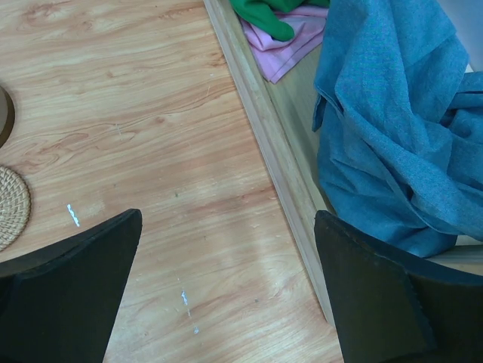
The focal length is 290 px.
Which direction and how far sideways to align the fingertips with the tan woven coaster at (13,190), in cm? 22.9 to the left
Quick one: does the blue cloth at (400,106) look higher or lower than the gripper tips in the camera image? higher
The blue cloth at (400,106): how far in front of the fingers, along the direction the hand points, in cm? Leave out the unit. 8.9
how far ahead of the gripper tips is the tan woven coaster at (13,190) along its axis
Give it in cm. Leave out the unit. 10.6
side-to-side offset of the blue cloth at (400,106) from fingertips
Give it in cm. 11.8 to the right
